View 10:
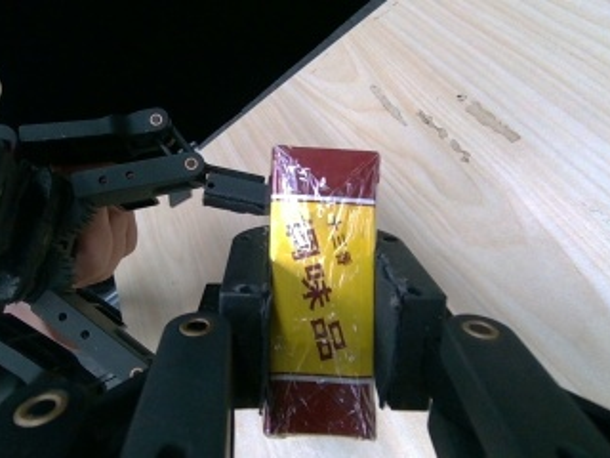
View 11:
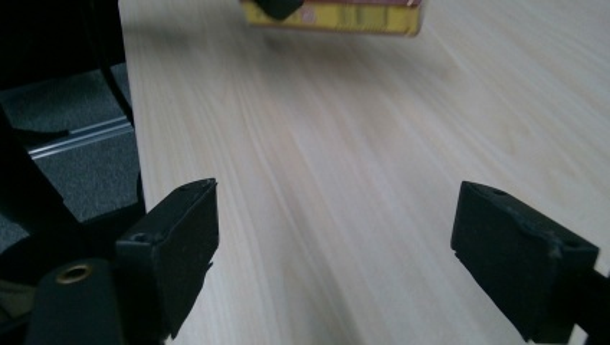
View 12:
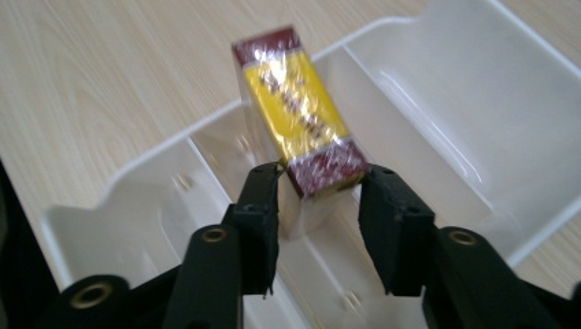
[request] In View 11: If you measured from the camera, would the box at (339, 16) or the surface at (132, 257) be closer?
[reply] The surface at (132, 257) is closest.
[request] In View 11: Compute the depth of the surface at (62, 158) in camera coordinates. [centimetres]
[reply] Approximately 103 centimeters.
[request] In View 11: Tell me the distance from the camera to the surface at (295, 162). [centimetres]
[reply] Approximately 21 centimeters.
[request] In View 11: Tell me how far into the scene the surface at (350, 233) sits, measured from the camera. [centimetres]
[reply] That's 18 centimeters.
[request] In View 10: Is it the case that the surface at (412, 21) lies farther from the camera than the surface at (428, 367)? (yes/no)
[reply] yes
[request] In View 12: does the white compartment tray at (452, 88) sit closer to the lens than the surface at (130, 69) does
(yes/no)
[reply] yes
